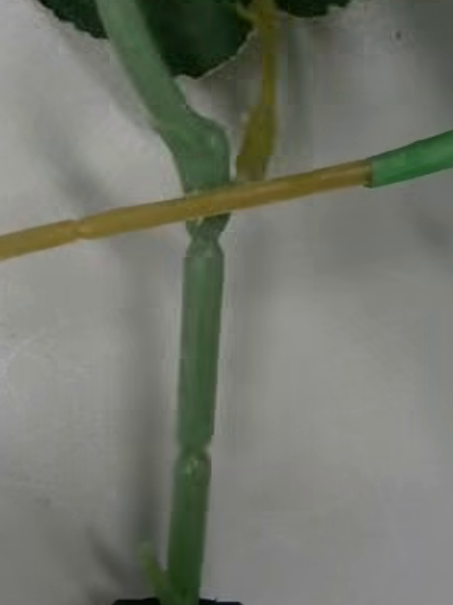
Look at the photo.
1. For this image, determine the depth of the yellowish stem at pixel (121, 223).
9.6 centimeters
2. Report the point-to-point distance between the yellowish stem at pixel (121, 223) and the spot at pixel (393, 580).
8.5 centimeters
3. Give me the depth of the spot at pixel (113, 451).
10.4 centimeters
4. So how far away from us is the spot at pixel (174, 513) in this picture?
10.5 centimeters
5. How far is the spot at pixel (393, 580) from where the picture was taken?
12.0 centimeters
6. Estimate the distance between the camera and the spot at pixel (367, 92).
10.3 centimeters
7. Estimate how far from the lens the spot at pixel (5, 240) is.
9.5 centimeters
